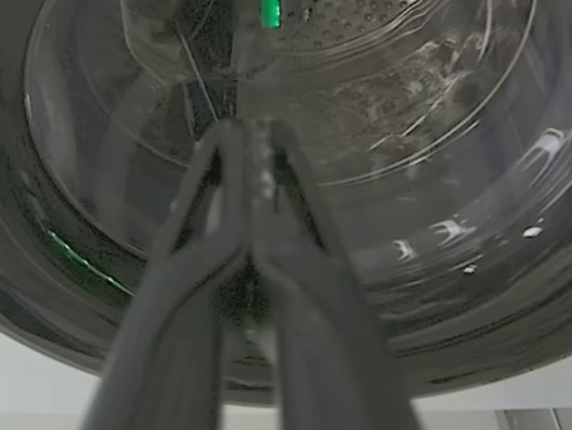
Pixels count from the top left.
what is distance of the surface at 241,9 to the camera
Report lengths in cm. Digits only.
39.4
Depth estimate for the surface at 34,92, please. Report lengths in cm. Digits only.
35.7
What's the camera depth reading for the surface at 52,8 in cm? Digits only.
31.4
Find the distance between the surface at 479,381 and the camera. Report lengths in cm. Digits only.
51.5
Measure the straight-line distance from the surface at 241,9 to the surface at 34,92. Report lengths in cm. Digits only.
12.0
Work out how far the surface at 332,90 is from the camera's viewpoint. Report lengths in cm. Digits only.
44.1
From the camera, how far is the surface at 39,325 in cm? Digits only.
45.6
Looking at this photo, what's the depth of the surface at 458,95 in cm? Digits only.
44.3
